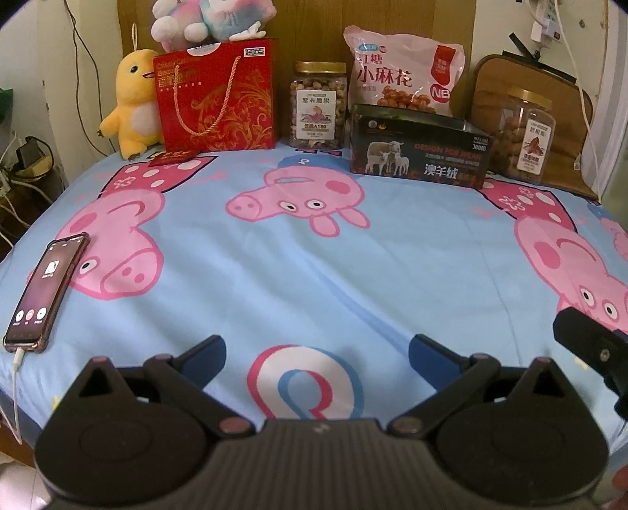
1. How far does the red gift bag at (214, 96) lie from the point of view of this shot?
approx. 15.2 inches
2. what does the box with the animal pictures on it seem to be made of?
It looks like printed cardboard.
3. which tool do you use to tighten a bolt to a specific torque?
a torque wrench
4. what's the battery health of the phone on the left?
can't tell from a photo
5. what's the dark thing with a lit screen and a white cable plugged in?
It's a smartphone.
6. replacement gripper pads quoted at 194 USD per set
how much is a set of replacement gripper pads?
194 USD
